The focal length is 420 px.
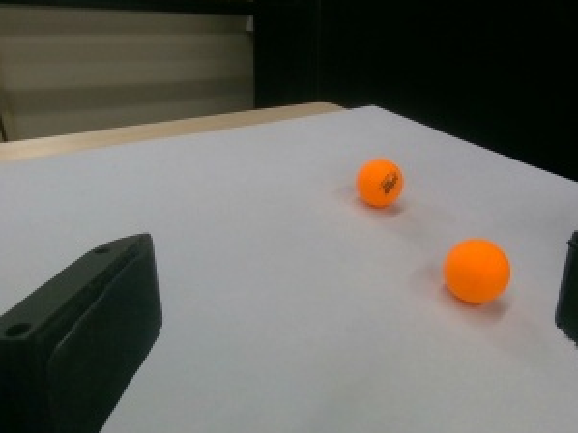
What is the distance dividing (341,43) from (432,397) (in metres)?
1.29

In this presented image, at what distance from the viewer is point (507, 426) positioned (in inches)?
7.40

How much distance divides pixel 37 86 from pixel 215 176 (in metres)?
1.25

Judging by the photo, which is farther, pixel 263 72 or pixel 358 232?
pixel 263 72

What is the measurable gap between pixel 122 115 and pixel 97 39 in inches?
10.18

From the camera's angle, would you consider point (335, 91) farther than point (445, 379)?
Yes

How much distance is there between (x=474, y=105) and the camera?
3.094ft

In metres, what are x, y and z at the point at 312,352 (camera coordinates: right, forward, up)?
(0.012, 0.217, -0.071)

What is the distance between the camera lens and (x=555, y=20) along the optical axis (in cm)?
76.3

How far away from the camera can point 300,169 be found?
41.6 cm

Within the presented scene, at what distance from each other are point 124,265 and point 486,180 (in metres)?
0.44

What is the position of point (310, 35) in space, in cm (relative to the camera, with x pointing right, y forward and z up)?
(7.4, 142.1, 61.1)

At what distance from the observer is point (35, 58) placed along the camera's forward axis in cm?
130.8

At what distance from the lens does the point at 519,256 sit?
1.036 ft

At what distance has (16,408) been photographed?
55 mm

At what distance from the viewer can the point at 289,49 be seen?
1.42 meters

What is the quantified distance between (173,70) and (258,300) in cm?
153.2

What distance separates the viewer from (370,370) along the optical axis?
0.21 meters

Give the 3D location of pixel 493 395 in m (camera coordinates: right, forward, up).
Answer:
(0.103, 0.202, -0.090)

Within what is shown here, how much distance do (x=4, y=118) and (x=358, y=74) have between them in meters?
1.08

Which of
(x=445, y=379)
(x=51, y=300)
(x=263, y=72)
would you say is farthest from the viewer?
(x=263, y=72)

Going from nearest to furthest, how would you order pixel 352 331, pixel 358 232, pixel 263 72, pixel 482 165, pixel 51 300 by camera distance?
pixel 51 300 → pixel 352 331 → pixel 358 232 → pixel 482 165 → pixel 263 72

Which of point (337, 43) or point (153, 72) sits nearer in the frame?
point (337, 43)
